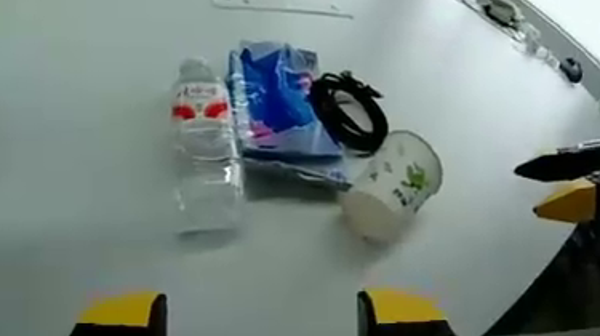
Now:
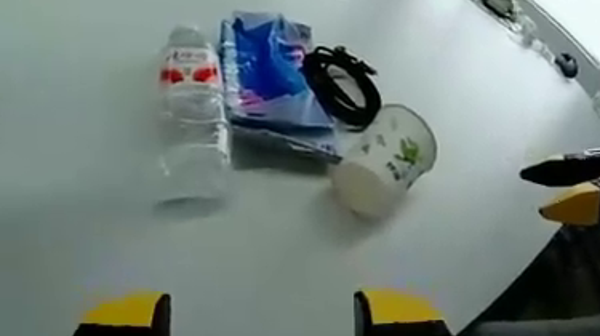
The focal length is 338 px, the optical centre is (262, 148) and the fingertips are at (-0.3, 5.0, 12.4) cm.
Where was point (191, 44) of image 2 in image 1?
[201, 78]
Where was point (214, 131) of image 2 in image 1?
[226, 165]
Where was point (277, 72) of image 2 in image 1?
[286, 103]
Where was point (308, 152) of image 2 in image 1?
[318, 181]
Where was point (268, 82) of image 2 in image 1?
[277, 113]
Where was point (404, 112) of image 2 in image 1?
[410, 138]
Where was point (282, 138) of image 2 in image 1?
[293, 168]
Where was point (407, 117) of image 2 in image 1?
[413, 143]
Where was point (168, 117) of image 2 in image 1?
[181, 152]
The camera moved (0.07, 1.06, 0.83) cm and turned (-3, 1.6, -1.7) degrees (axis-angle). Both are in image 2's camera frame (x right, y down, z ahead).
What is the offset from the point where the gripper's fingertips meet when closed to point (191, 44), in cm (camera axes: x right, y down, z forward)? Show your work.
Same point in image 1: (201, 78)
Lens distortion: too large to triangulate
Depth by eye ≈ 26.5 cm
Right of the camera ≈ -5.8 cm
Down from the camera ≈ -8.6 cm
From the fingertips = (right, down, depth) - fingertips = (-5.8, -8.6, 26.5) - (-0.3, 5.0, 12.4) = (-5.5, -13.6, 14.1) cm
Would the fingertips close on that exact spot? no
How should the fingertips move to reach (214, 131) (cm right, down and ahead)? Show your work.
Same point in image 1: (226, 165)
Lens distortion: too large to triangulate
Depth by eye ≈ 23.7 cm
Right of the camera = (x - centre x) × depth / focal length = (214 - 262) × 23.7 / 338 = -3.4 cm
Down from the camera = (y - centre y) × depth / focal length = (131 - 148) × 23.7 / 338 = -1.2 cm
From the fingertips = (right, down, depth) - fingertips = (-3.4, -1.2, 23.7) - (-0.3, 5.0, 12.4) = (-3.1, -6.2, 11.3) cm
Would the fingertips close on that exact spot? no
